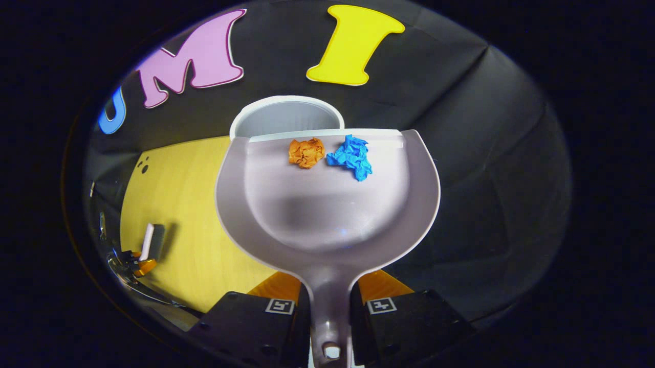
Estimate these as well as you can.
> Can you tell how far the dustpan at 327,204 is from the camera? I need it in inches.
6.5
> how much farther is the surface at 210,271 compared to the surface at 330,163
I need it in inches.
3.4
> Can you tell how far the paper wads at 331,158 is from the camera? I need it in inches.
6.7
> Find the depth of the surface at 359,198. I need it in inches.
6.5
